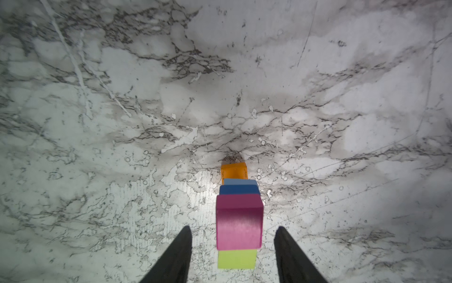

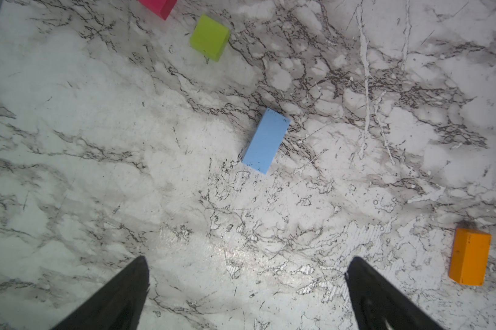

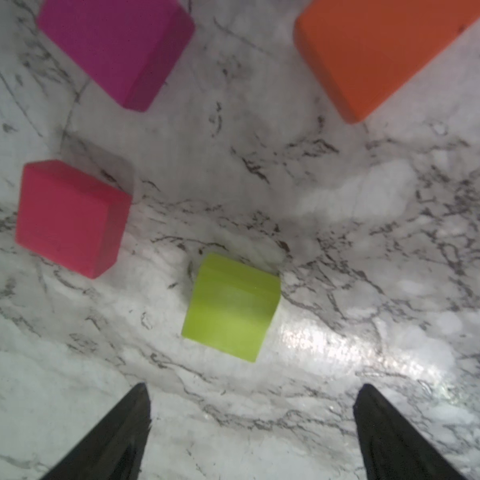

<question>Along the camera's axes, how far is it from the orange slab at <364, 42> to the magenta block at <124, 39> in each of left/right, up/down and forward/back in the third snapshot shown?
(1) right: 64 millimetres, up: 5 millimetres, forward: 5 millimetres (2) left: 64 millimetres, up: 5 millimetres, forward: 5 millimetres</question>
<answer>2</answer>
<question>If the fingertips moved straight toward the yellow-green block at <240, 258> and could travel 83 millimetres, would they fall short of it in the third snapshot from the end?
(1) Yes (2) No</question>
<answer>2</answer>
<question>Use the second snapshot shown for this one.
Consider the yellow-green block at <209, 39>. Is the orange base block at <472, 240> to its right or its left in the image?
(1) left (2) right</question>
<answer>2</answer>
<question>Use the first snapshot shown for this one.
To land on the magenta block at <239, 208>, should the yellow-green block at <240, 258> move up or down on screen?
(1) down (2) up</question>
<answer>2</answer>
